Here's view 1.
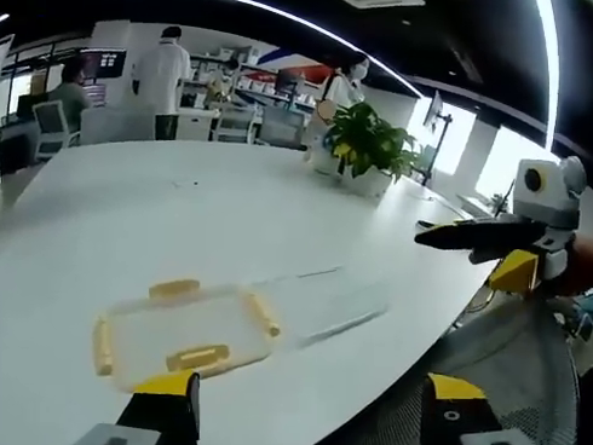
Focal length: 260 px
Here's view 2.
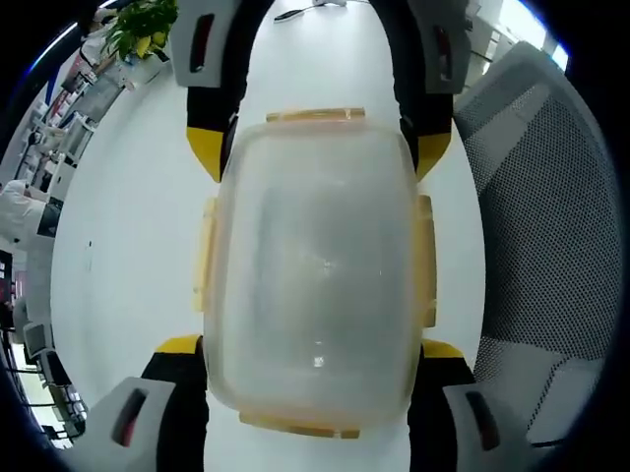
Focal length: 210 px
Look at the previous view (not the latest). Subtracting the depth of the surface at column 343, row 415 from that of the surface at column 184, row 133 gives 2.90 m.
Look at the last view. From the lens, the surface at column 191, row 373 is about 0.06 m away.
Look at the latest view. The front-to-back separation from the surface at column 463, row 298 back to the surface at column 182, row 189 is 0.07 m.
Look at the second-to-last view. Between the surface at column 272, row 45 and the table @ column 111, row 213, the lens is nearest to the table @ column 111, row 213.
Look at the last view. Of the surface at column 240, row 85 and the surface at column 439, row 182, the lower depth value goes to the surface at column 240, row 85.
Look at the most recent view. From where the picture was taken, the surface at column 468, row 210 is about 0.16 m away.
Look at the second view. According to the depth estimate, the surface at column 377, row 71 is 0.22 m from the camera.
